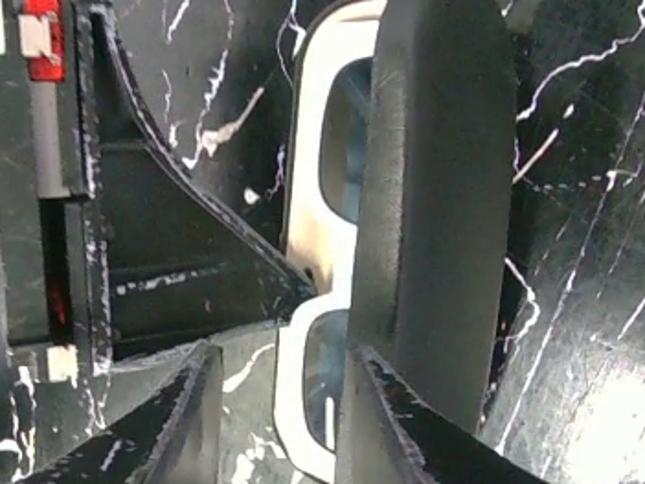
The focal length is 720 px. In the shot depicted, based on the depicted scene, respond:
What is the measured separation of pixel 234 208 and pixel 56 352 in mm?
106

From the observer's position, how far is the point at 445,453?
8.9 cm

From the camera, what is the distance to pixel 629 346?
0.21 metres

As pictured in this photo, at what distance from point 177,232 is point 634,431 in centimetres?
14.9

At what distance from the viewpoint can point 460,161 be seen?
0.560 ft

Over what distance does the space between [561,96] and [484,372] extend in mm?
83

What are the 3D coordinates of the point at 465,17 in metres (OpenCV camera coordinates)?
(0.033, -0.052, 0.168)

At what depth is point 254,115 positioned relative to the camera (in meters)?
0.26

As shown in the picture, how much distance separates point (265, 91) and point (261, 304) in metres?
0.08

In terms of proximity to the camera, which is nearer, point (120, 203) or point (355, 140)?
point (120, 203)

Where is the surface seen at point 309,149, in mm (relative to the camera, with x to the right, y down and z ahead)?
(-4, -30, 234)

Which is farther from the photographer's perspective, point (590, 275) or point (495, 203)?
point (590, 275)

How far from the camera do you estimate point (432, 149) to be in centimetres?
16.4

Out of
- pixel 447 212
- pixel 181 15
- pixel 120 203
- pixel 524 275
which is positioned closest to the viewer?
pixel 447 212

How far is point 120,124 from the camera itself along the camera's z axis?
195 mm

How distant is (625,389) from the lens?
217mm

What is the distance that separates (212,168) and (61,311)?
99 millimetres

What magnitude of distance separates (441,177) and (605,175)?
69 millimetres

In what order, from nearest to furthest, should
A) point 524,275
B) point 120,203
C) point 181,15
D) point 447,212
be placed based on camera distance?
1. point 447,212
2. point 120,203
3. point 524,275
4. point 181,15

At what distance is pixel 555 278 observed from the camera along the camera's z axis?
22.1cm

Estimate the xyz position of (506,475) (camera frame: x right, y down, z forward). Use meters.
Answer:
(0.021, 0.026, 0.081)

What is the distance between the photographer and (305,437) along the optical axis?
24.5 centimetres

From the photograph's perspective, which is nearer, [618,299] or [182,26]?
[618,299]
